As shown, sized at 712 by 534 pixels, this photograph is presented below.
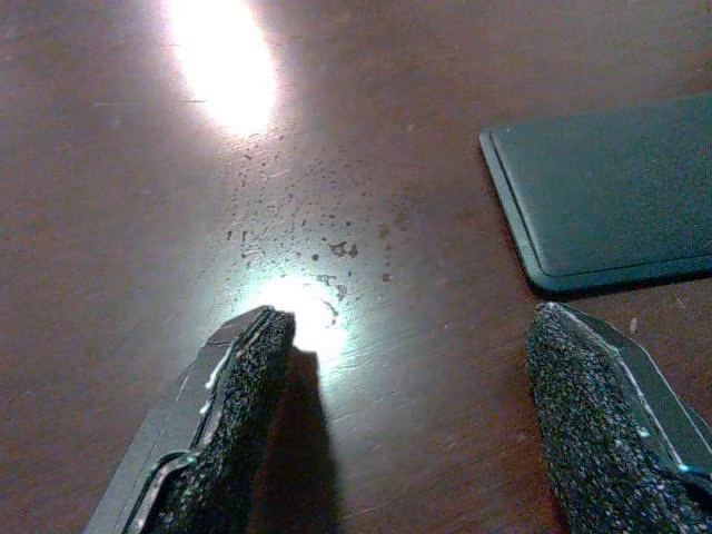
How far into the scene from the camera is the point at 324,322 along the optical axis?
12.5 cm

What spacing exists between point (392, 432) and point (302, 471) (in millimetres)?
23

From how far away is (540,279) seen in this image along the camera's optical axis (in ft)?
0.403

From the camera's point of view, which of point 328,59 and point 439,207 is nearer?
point 439,207

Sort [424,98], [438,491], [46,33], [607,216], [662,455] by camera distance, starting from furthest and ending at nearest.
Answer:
[46,33]
[424,98]
[607,216]
[438,491]
[662,455]

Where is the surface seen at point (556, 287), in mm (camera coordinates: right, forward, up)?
(52, 122, -5)

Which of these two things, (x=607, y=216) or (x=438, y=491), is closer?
(x=438, y=491)

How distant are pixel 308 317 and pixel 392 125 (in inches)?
3.06

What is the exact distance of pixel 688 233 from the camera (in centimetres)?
12.4

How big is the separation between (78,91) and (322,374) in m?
0.166

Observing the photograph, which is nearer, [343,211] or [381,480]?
[381,480]

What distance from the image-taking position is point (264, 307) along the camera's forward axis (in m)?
0.104

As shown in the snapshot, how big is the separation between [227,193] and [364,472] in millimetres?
98

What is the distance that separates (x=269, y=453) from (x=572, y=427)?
68 millimetres

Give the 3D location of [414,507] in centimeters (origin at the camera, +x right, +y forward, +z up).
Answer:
(1.2, 10.0, -5.3)

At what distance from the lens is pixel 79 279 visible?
0.140 metres

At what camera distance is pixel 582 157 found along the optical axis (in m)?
0.142

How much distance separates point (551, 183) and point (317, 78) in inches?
3.86

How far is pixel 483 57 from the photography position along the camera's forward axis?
0.175 meters

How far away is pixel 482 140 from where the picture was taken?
150mm

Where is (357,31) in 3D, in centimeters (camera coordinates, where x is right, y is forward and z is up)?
(-0.2, 19.1, 10.0)

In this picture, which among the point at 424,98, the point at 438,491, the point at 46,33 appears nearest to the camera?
the point at 438,491

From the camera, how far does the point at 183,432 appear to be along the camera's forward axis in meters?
0.068
